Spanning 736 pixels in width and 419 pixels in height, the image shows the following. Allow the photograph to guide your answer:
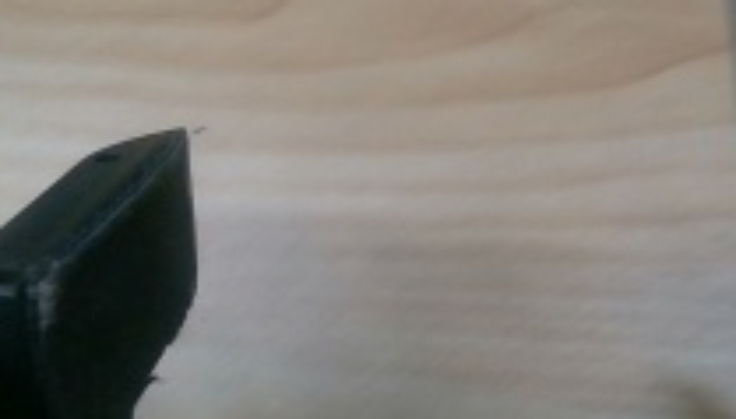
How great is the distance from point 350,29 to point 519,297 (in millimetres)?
73

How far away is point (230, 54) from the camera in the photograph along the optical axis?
16.8 centimetres

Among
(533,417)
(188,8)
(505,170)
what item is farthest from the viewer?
(188,8)

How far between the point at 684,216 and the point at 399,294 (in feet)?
0.175

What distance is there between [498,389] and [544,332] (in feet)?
0.041

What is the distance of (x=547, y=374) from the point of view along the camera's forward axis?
0.125m

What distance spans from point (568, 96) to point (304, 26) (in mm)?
61

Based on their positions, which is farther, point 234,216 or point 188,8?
point 188,8

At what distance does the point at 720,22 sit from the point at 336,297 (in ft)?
0.331

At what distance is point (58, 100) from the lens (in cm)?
16.9

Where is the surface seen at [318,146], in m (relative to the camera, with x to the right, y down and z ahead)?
(-0.010, -0.013, 0.153)

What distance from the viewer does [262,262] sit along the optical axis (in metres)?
0.142

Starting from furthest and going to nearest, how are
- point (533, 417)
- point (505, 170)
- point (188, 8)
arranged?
point (188, 8), point (505, 170), point (533, 417)

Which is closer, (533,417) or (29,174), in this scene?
(533,417)

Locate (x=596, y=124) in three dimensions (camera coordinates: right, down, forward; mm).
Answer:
(45, -17, 148)

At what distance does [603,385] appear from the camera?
123 millimetres

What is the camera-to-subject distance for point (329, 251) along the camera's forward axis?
0.141m

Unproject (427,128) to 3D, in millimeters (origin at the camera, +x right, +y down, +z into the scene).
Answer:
(12, -16, 152)

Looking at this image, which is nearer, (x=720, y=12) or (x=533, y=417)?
(x=533, y=417)

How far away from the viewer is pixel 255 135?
0.156m

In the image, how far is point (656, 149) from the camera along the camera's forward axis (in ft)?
0.471

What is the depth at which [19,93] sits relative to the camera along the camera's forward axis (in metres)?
0.171

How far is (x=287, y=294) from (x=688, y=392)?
68mm
